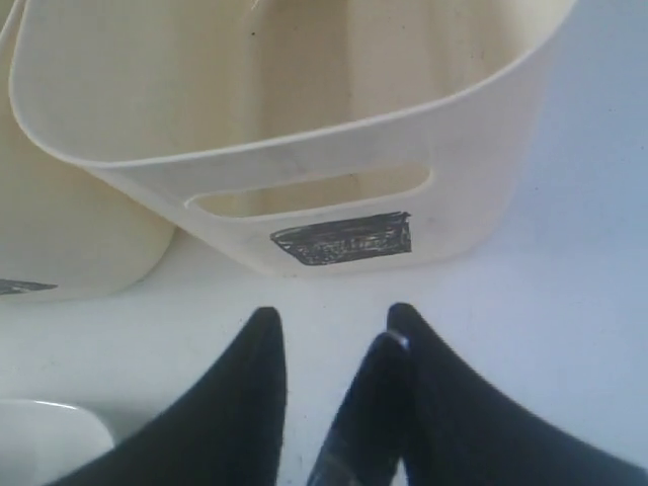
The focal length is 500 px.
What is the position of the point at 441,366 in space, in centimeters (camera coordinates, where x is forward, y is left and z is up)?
(8.8, -2.1, -2.5)

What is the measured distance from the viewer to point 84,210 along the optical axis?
21.6cm

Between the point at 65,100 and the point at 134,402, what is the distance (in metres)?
0.154

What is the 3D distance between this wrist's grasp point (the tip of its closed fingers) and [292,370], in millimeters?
126

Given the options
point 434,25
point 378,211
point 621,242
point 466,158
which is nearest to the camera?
point 466,158

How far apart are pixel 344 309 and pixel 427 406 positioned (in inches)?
6.69

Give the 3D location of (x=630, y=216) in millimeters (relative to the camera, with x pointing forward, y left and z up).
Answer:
(233, -142, 3)

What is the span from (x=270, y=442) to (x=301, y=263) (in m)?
0.127

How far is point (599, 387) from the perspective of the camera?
207 millimetres

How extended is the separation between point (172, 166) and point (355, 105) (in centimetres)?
18.0

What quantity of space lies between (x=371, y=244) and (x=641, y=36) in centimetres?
20.3

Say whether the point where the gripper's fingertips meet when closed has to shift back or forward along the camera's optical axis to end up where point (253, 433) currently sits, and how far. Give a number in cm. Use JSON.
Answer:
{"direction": "back", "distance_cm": 3.4}

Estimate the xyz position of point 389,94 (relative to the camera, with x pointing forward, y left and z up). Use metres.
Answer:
(0.290, -0.038, 0.074)

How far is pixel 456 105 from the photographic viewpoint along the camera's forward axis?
0.117 metres

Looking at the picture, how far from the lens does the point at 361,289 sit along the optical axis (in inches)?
9.73

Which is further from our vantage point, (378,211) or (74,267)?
(74,267)

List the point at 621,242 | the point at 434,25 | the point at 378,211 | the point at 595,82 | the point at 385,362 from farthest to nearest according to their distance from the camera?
the point at 434,25 > the point at 595,82 > the point at 621,242 > the point at 378,211 > the point at 385,362

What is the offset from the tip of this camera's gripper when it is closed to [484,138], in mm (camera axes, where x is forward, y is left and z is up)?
(14, -42, 56)

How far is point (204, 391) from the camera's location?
87mm

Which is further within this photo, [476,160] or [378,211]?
[378,211]

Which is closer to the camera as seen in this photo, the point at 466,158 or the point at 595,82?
the point at 466,158

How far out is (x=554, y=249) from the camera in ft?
0.769

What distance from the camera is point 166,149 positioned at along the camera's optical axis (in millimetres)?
232

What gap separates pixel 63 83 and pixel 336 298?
0.489ft

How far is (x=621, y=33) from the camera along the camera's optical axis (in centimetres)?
27.7

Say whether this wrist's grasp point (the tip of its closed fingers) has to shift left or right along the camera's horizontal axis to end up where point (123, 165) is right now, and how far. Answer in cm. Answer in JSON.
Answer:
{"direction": "left", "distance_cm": 5.4}

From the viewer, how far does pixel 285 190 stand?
0.906ft
